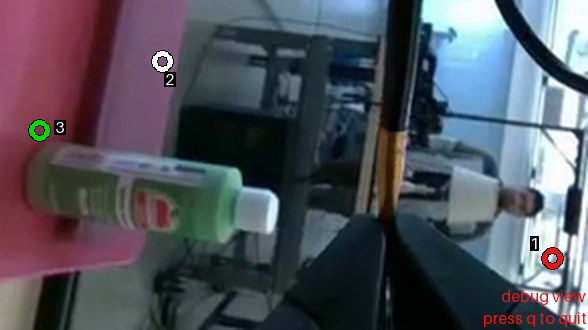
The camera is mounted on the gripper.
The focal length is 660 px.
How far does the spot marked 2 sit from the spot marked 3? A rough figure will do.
approx. 0.10 m
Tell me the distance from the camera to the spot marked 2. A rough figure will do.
approx. 0.49 m
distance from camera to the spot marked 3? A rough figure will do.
approx. 0.45 m
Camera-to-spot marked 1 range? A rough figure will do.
approx. 3.82 m
